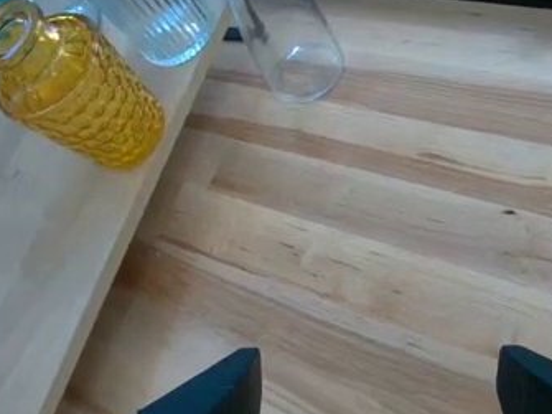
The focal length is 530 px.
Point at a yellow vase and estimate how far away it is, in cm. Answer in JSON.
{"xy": [71, 93], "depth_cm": 29.4}
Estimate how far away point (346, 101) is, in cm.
37.9
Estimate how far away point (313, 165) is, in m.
0.372
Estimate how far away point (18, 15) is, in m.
0.285
